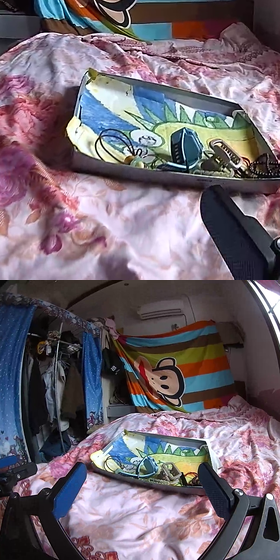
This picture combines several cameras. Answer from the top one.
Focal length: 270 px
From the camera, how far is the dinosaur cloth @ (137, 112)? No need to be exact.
Approximately 20 inches.

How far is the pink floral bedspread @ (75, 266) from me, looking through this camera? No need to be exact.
The pink floral bedspread @ (75, 266) sits about 8 inches away.

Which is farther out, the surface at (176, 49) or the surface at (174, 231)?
Probably the surface at (176, 49).

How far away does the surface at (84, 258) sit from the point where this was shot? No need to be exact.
Roughly 9 inches.

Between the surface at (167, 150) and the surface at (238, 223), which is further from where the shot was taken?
The surface at (167, 150) is the more distant one.

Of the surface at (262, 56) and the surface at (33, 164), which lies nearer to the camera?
Should be the surface at (33, 164).

